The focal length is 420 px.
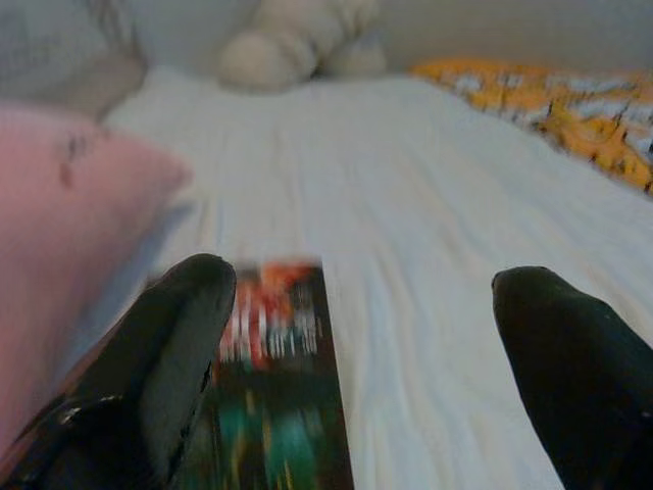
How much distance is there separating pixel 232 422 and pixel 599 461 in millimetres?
205

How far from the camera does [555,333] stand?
7.6 cm

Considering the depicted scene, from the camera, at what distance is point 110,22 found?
3.147 ft

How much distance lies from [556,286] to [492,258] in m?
0.334

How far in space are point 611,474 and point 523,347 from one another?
0.028 meters

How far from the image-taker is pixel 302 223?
45.2cm

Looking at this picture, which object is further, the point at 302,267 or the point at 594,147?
the point at 594,147

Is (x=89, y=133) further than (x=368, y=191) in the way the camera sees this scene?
No

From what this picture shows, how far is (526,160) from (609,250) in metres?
0.244

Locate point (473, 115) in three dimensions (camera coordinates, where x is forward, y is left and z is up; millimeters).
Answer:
(816, -275, 255)

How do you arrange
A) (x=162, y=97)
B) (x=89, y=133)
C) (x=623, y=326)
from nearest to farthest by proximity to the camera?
(x=623, y=326) < (x=89, y=133) < (x=162, y=97)

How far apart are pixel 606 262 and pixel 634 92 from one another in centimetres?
80.0

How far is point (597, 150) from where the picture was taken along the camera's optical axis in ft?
2.069

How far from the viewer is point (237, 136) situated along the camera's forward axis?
693 millimetres

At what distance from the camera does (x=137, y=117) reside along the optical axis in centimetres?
78.1

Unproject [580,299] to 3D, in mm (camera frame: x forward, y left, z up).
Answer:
(79, -46, -10)

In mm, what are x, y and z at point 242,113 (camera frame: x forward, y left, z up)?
(801, 172, 254)

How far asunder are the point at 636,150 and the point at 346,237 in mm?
496

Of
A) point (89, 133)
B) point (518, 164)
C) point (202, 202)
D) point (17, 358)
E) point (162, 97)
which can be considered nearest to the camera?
point (17, 358)

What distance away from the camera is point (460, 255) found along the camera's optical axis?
40.5cm

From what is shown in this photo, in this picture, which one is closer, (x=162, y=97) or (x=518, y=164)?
(x=518, y=164)

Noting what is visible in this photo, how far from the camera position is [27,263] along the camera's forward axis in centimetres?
21.5

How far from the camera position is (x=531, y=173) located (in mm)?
583
